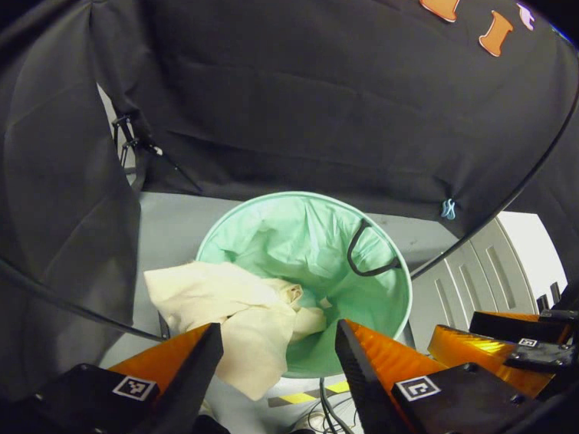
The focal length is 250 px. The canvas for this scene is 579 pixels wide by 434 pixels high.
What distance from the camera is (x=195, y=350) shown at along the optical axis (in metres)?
0.104

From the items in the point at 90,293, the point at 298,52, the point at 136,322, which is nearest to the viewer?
the point at 90,293

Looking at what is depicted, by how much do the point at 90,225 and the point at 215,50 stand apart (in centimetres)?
61.7

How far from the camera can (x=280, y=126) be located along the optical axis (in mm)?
744

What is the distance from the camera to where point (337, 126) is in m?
0.749

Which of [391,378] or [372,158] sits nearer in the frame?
[391,378]

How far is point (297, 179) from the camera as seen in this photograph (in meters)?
0.965

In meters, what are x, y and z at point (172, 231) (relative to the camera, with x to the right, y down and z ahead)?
(-0.412, 0.059, 0.797)

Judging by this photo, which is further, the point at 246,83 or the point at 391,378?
the point at 246,83

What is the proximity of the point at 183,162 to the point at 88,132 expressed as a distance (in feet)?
1.261

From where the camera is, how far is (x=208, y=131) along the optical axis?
2.430 feet

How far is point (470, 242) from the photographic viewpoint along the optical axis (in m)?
0.563

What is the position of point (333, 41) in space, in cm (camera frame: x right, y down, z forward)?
(12.3, -52.9, 48.7)

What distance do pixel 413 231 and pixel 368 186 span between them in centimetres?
40.2

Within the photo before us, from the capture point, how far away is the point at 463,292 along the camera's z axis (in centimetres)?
56.2

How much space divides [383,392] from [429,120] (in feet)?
2.915

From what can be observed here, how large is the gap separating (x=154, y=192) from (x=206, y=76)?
54.9 centimetres

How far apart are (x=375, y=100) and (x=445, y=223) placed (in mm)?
975

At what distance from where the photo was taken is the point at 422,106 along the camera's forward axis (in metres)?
0.644

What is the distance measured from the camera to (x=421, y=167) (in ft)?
2.919

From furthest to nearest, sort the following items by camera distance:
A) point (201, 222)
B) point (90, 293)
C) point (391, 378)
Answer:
1. point (201, 222)
2. point (90, 293)
3. point (391, 378)

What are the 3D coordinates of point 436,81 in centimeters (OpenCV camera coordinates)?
(46.1, -47.7, 54.7)

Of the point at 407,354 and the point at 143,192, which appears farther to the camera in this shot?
the point at 143,192
